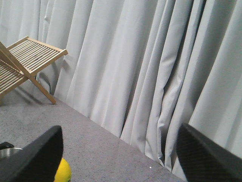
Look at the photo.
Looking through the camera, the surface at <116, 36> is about 80 cm away.
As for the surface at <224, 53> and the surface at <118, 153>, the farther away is the surface at <118, 153>.
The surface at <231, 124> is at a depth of 54 cm.
